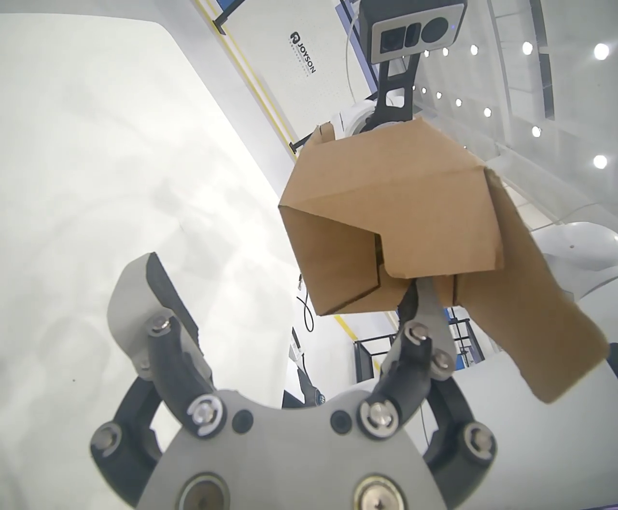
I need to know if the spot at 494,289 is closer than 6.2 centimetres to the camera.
no
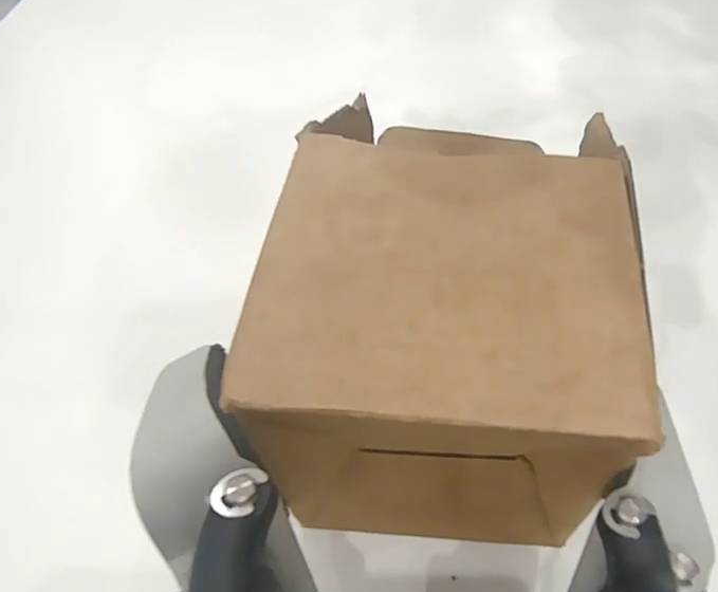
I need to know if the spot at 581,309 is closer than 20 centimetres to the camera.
yes
